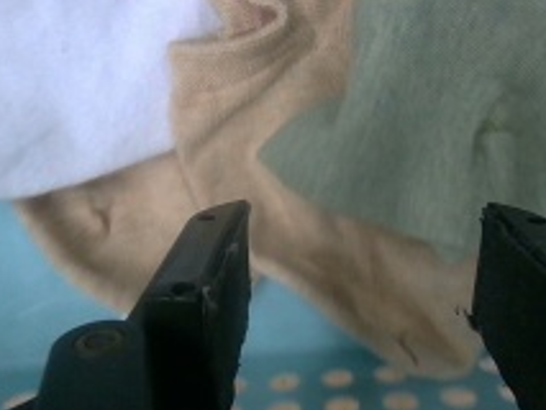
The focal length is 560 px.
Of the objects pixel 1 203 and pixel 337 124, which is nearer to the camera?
pixel 337 124

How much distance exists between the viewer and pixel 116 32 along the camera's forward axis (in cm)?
14.9

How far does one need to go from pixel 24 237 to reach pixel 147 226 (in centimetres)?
4.1

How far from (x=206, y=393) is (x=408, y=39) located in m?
0.091

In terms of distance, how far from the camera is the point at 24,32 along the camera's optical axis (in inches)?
5.86

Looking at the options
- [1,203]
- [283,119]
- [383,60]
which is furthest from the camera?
[1,203]

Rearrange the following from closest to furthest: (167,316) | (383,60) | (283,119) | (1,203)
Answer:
(167,316) < (383,60) < (283,119) < (1,203)

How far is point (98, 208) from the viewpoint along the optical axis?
0.165 m

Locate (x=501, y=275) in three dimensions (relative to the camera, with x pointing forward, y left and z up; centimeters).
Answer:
(8.8, -3.7, -1.1)

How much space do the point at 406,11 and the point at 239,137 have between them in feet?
0.179

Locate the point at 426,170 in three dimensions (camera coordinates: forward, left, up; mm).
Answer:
(137, -39, 9)

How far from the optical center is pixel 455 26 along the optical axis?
0.126m

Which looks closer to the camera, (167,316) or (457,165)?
(167,316)

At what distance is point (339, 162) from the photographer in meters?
0.140

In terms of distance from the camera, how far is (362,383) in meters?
0.151

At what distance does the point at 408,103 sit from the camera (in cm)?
13.3

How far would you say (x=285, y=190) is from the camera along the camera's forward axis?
0.513 ft

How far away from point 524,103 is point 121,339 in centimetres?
10.8

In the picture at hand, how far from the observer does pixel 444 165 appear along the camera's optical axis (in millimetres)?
136

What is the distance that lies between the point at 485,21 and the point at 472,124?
0.077 feet

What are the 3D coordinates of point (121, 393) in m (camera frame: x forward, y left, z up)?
(0.060, 0.016, -0.020)

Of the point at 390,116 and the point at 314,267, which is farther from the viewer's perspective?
the point at 314,267

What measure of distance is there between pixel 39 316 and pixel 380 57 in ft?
0.425
